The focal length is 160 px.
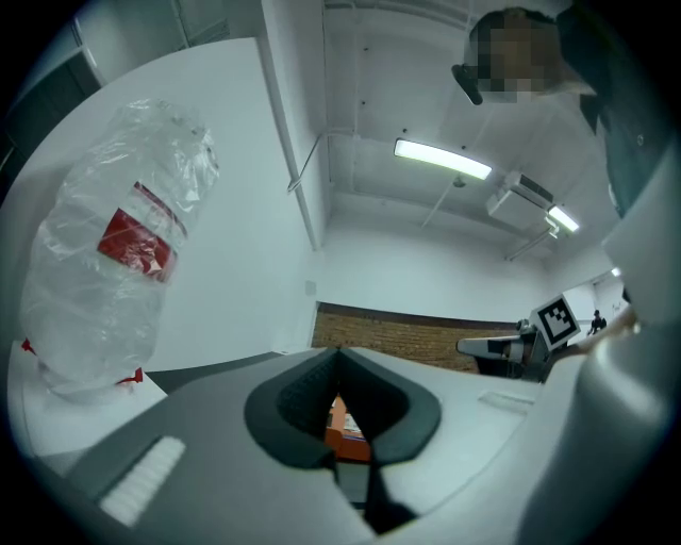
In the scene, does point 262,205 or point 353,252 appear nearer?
point 262,205

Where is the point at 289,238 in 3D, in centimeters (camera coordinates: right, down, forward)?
(-39.7, -29.2, 135.6)

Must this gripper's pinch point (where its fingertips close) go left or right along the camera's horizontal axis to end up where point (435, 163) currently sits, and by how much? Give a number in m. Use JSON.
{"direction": "right", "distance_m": 1.050}

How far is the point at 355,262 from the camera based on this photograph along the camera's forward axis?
7.619 ft

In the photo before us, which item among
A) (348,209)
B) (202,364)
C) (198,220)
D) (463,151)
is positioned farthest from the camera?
(348,209)

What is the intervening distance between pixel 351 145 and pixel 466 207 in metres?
2.071

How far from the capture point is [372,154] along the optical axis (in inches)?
69.84

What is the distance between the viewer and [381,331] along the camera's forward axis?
2116 millimetres

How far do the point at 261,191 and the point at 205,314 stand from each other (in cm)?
69.8

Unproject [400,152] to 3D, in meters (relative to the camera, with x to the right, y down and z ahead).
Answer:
(0.670, -1.237, 1.371)

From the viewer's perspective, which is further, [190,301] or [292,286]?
[292,286]

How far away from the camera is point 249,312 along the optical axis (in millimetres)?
892

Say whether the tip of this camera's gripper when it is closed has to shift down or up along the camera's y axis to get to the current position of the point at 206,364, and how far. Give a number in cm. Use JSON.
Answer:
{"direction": "down", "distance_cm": 36.2}

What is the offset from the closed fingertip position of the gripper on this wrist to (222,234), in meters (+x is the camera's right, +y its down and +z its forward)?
(-0.495, -0.217, 0.496)

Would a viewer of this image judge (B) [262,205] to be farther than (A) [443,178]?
No

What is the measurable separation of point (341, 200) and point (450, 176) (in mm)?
1669

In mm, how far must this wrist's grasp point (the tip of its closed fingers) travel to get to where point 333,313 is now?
2181

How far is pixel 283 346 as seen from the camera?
1.506 meters

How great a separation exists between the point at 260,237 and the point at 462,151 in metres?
2.582

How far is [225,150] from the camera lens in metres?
0.479

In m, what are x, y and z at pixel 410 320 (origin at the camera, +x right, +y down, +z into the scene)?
(1.074, 0.701, 2.149)

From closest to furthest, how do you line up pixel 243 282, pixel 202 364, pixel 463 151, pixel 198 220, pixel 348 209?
1. pixel 198 220
2. pixel 202 364
3. pixel 243 282
4. pixel 463 151
5. pixel 348 209

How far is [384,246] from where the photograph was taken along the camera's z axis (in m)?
2.412

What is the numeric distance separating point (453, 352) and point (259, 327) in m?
2.610

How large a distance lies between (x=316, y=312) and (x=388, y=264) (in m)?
1.253

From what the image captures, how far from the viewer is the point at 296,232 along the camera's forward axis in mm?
1469

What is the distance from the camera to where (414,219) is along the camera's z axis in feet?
8.305
